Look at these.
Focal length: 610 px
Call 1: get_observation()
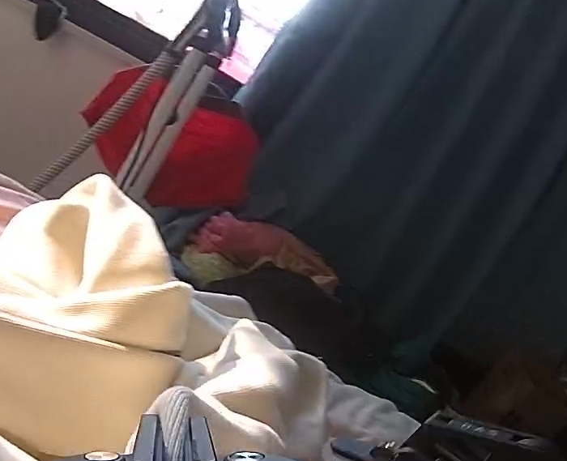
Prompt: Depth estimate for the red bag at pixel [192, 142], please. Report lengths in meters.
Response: Approx. 1.33 m

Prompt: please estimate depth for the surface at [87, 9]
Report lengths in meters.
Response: Approx. 1.60 m

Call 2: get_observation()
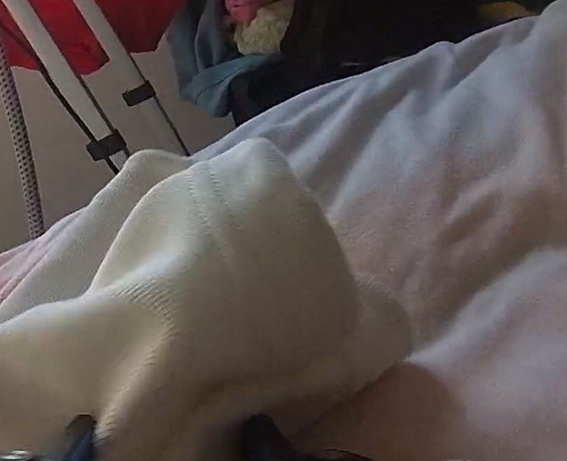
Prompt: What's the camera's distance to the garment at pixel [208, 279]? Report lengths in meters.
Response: Approx. 0.10 m

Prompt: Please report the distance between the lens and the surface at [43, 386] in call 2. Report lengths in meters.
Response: Approx. 0.11 m

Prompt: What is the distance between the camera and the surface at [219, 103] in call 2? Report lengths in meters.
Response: Approx. 0.97 m

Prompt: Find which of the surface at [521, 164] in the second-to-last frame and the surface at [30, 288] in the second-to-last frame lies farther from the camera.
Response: The surface at [521, 164] in the second-to-last frame

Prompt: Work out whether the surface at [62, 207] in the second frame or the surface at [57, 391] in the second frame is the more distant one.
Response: The surface at [62, 207] in the second frame

